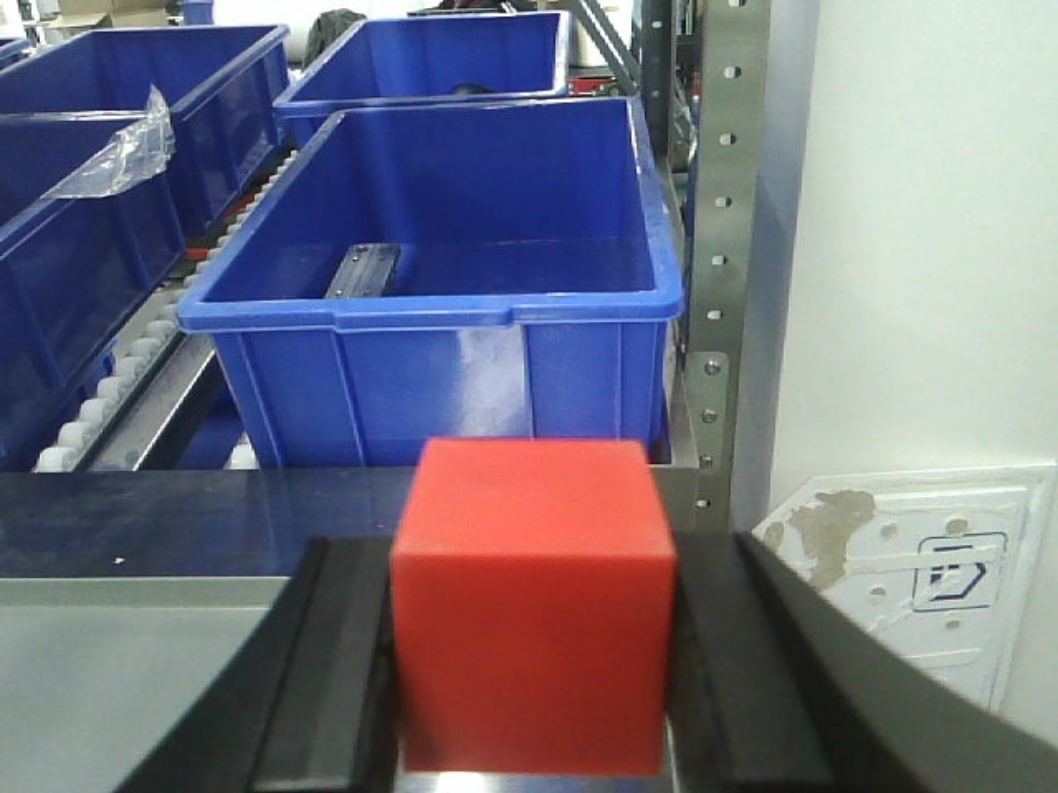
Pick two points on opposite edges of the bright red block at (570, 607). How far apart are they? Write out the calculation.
True size ≈ 3.2 cm
Opposite edges: (394, 607), (671, 607)
Size in pixels = 671 − 394 = 277 px
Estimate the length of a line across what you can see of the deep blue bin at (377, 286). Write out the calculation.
True size ≈ 34.0 cm
Opposite edges: (188, 295), (678, 272)
Size in pixels = √((678 − 188)² + (295 − 272)²) = 491 px
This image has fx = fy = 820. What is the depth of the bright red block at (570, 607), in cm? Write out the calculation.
Depth = focal length × true size / size in pixels = 820 × 3.2 / 277 = 9.5 cm
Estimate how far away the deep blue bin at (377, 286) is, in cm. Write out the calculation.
Depth = focal length × true size / size in pixels = 820 × 34.0 / 491 = 56.8 cm
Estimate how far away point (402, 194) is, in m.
0.939
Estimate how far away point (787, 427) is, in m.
0.803
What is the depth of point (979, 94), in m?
0.666
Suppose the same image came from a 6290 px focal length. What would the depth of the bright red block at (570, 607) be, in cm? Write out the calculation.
Depth = focal length × true size / size in pixels = 6290 × 3.2 / 277 = 72.7 cm
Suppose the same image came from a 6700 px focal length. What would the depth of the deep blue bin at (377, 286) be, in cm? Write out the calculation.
Depth = focal length × true size / size in pixels = 6700 × 34.0 / 491 = 464.0 cm
